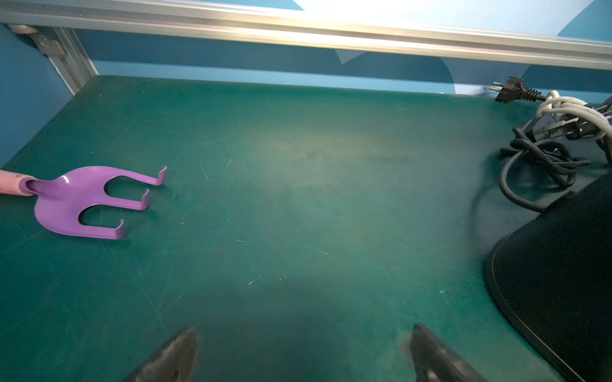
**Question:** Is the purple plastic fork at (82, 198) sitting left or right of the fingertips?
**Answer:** For the purple plastic fork at (82, 198), it's left.

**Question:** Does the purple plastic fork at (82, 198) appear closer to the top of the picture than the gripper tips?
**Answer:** Yes.

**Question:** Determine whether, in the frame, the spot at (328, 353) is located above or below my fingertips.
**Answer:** In the frame, the spot at (328, 353) is below the fingertips.

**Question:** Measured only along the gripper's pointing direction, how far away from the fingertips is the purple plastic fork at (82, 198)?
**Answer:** It's 10.1 cm.

